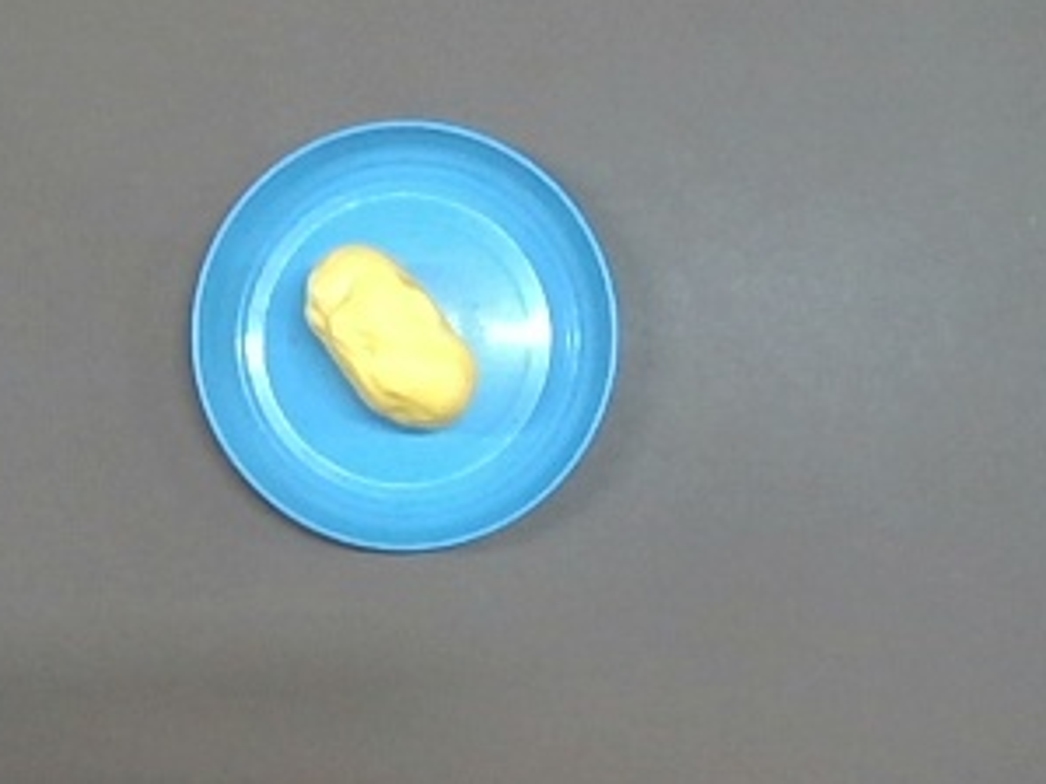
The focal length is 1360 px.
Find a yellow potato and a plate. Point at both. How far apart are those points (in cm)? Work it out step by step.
Yellow potato: pixel (376, 320), depth ≈ 59.4 cm
Plate: pixel (456, 204), depth ≈ 63.6 cm
Difference across the image ≈ 7.1 cm
Depth difference = 63.6 - 59.4 = 4.2 cm
Total distance = √(difference across the image² + depth difference²) = √(7.1² + 4.2²) = 8.2 cm
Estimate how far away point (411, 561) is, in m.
0.657
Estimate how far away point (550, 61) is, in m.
0.638
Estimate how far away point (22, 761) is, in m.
0.668
